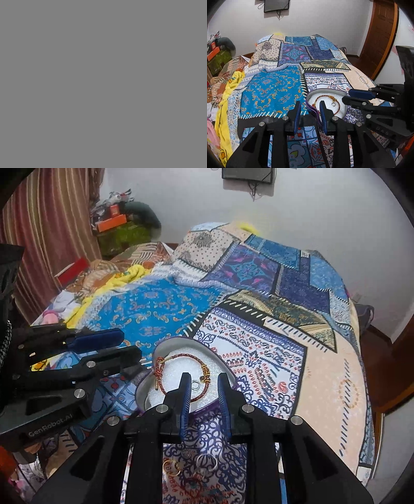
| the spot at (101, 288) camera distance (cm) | 51 |
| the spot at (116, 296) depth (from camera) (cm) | 31 |
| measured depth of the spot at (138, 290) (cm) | 32 |
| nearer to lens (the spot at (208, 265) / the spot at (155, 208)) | spot at (208, 265) |
